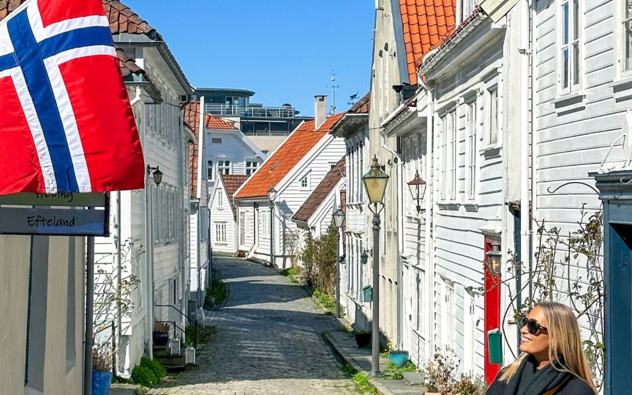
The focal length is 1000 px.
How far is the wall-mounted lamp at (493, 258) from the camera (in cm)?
1138.3
